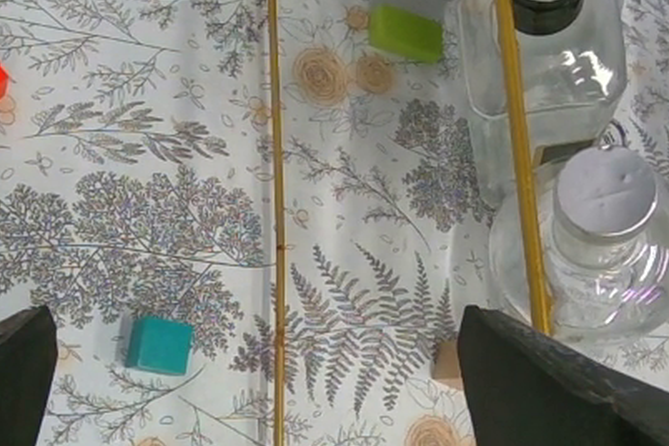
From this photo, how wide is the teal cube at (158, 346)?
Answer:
approximately 2.9 cm
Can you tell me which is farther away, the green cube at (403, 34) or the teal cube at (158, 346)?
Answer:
the green cube
